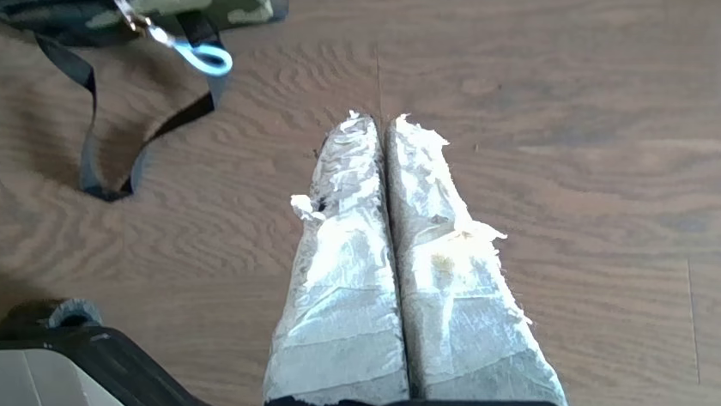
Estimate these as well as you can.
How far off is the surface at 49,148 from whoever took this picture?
The surface at 49,148 sits about 63.4 cm away.
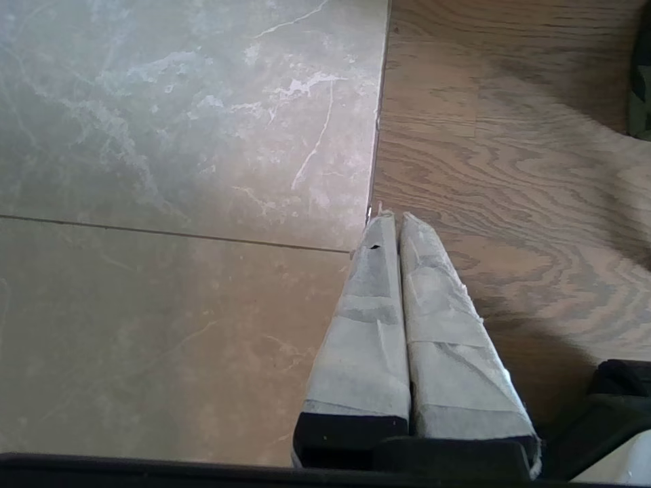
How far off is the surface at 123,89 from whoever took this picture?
The surface at 123,89 sits about 61.3 cm away.
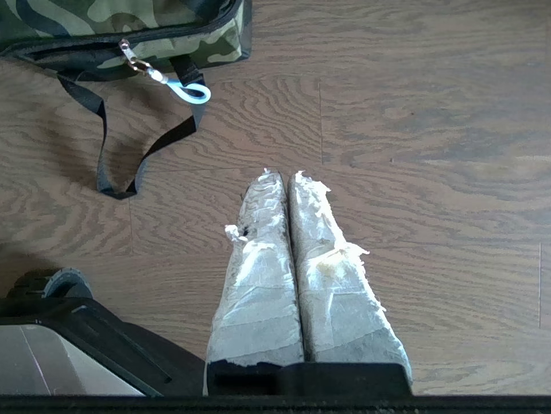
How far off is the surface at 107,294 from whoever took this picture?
The surface at 107,294 sits about 58.2 cm away.
